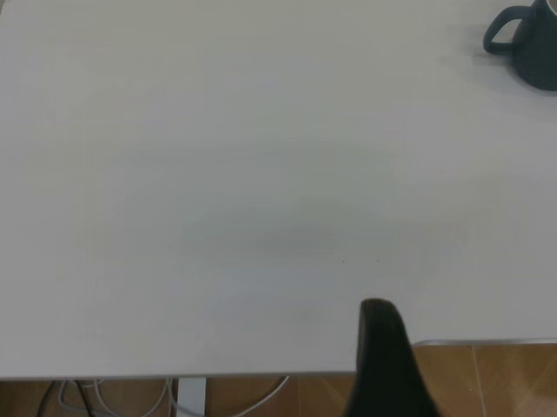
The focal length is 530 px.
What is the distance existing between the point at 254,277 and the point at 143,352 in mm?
114

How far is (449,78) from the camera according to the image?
23.16 inches

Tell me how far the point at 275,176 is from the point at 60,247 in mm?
213

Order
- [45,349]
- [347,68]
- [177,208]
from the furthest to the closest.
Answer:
[347,68]
[177,208]
[45,349]

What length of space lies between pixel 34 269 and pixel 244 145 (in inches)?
9.10

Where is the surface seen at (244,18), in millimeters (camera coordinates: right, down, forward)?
(-46, -231, 630)

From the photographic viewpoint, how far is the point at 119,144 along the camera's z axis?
550mm

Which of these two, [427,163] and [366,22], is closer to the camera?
[427,163]

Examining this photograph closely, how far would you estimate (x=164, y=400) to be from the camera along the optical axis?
518 millimetres

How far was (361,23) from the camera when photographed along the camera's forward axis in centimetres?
62.6

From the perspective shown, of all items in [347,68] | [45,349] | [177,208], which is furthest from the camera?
[347,68]

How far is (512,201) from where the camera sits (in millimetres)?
519

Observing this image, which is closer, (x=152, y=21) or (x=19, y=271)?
(x=19, y=271)

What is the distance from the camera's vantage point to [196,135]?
0.56m

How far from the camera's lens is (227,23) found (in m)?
0.63

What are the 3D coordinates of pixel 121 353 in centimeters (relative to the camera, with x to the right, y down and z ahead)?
(-13.8, 11.8, 45.6)

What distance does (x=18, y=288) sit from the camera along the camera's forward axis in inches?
18.98

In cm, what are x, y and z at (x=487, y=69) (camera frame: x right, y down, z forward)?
(22.4, -16.0, 59.3)

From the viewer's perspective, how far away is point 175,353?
0.46 metres

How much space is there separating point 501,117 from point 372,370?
0.53 meters

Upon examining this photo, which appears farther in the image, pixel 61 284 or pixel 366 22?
pixel 366 22

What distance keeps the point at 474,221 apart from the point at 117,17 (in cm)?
46.2

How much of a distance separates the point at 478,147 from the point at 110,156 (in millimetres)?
375
